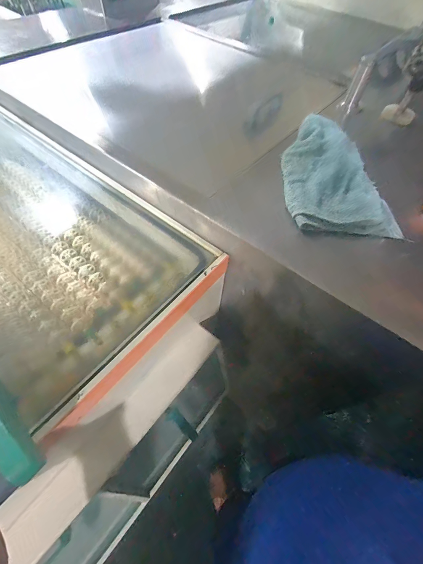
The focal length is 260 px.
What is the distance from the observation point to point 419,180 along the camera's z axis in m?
0.628

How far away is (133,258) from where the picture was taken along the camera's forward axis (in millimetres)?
630

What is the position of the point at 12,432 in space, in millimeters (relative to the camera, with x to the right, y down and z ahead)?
(-204, 154, 269)

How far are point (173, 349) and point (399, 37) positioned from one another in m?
1.257

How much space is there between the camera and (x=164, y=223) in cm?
52.0

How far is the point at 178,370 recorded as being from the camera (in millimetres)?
537

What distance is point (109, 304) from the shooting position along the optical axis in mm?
574

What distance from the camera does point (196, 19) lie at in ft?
4.837

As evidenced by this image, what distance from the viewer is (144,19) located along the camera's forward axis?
3.487 ft

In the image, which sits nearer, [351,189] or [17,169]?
[351,189]

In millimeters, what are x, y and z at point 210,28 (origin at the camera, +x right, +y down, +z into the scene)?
(-4, -1413, 1463)

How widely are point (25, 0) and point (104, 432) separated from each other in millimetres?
2545

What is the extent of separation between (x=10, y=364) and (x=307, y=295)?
0.519m

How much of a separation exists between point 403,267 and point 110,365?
0.598 metres

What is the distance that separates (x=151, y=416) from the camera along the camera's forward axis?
0.486 m

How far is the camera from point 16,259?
0.615 m

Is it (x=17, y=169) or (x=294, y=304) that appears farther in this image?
(x=17, y=169)

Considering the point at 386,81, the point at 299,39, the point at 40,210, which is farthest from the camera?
the point at 299,39

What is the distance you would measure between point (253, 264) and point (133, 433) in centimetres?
36.0

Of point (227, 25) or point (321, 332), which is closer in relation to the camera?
point (321, 332)

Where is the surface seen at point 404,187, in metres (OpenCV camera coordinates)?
(0.497, -0.244, 0.675)

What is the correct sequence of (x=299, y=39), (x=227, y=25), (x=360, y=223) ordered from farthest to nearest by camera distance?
(x=227, y=25) → (x=299, y=39) → (x=360, y=223)

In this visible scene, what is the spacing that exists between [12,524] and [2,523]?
1.3 centimetres
